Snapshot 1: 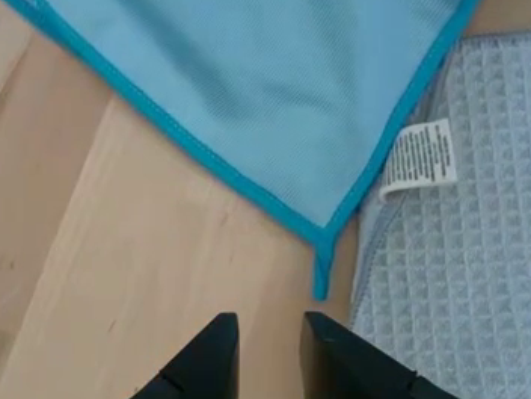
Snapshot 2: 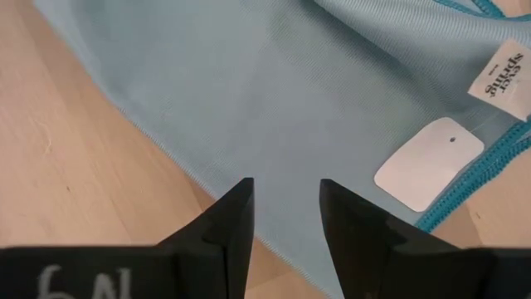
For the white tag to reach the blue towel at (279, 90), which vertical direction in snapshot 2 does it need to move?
Up.

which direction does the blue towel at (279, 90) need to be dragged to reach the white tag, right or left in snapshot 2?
Right.

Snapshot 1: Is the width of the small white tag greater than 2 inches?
No.

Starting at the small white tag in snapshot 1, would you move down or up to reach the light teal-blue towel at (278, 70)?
Up.

